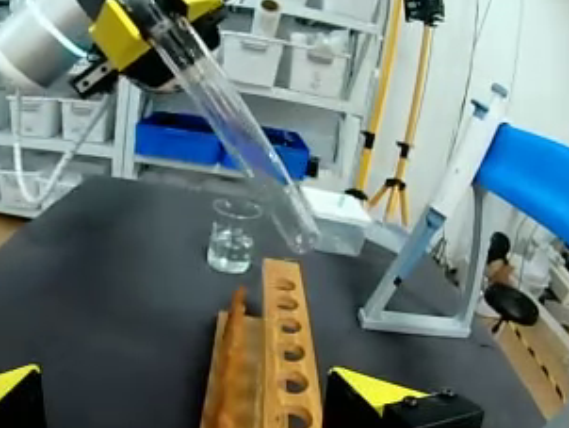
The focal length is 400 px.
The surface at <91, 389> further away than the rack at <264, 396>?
yes

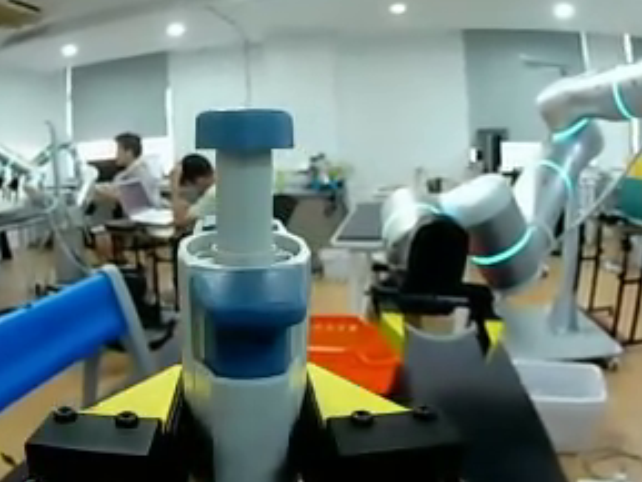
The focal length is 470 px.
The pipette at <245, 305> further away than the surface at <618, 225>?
no

